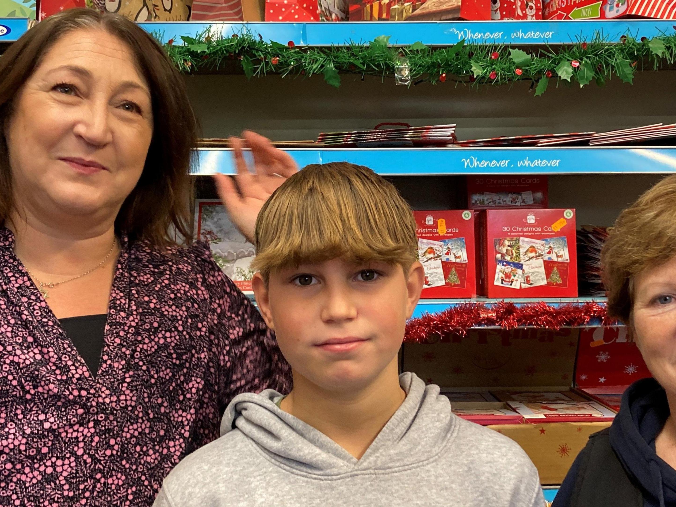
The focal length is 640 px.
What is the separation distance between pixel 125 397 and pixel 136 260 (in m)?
0.34

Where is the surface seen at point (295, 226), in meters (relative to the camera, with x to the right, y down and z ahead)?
(-0.07, -0.04, 1.04)

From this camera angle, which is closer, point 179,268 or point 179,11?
point 179,268

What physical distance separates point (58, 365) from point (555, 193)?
6.88ft

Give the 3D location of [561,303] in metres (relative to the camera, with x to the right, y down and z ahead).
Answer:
(0.71, 0.16, 2.00)

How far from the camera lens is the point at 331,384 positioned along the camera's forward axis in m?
1.00

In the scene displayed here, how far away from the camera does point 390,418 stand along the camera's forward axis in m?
1.08

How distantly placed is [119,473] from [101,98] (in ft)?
2.35

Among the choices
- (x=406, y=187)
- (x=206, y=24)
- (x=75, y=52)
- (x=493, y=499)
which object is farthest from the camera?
(x=406, y=187)

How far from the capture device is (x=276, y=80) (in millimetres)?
2675

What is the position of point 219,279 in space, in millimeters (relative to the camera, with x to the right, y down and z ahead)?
(-275, 61, 1507)

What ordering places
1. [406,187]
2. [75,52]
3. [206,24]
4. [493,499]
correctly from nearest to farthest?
1. [493,499]
2. [75,52]
3. [206,24]
4. [406,187]

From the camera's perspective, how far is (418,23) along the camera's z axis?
208 centimetres

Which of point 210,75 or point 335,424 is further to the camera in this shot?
point 210,75

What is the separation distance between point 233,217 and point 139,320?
1.02 ft

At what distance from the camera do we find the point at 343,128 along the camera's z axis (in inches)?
106

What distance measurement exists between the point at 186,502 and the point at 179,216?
0.79 meters

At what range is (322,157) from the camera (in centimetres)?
202

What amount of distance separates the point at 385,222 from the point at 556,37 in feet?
4.44

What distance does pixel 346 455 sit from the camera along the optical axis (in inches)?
40.9

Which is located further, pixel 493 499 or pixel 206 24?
pixel 206 24

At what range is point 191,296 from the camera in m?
1.42

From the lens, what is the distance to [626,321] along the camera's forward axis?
1217 millimetres
